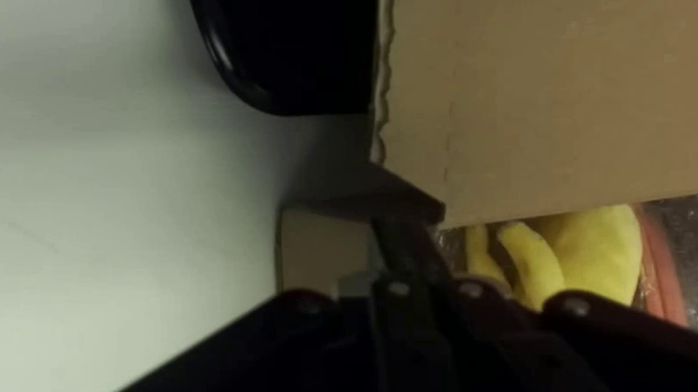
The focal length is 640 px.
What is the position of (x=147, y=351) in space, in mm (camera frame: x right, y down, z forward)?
(-88, 68, 271)

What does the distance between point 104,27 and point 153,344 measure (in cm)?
13.6

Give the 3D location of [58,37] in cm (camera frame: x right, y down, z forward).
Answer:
(-11.4, -6.2, 23.9)

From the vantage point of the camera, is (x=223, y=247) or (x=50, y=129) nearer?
(x=50, y=129)

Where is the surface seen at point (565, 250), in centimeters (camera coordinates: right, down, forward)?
(9.2, 2.4, 28.9)

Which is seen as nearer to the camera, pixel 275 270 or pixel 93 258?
pixel 93 258

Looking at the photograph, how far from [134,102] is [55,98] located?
0.031 metres

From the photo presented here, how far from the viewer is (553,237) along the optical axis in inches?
11.53

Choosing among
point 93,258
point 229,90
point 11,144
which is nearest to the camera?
point 11,144

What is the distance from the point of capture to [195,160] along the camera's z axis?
0.273 m

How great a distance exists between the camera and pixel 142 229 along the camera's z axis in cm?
26.5

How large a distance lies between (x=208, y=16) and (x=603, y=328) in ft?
0.619

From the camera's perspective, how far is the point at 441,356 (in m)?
0.102

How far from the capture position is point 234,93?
25.7 cm

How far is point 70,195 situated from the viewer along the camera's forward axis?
0.248 meters

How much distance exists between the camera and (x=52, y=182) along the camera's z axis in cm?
24.4

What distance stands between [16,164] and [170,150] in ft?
0.200

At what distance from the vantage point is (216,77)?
0.897ft

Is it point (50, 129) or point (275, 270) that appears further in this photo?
point (275, 270)

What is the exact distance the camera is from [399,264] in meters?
0.144

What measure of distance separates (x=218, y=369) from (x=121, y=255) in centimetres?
17.7

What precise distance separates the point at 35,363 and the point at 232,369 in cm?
18.7

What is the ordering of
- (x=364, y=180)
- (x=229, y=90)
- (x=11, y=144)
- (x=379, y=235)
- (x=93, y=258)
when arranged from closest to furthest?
(x=379, y=235), (x=11, y=144), (x=93, y=258), (x=229, y=90), (x=364, y=180)
